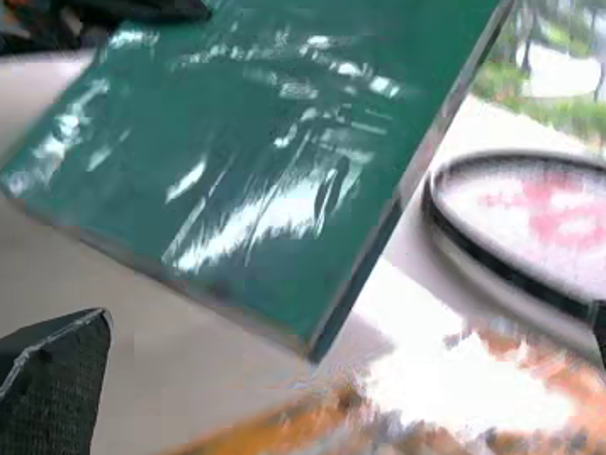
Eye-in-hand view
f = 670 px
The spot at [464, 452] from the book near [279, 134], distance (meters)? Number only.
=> 0.134
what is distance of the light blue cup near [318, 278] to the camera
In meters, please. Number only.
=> not in view
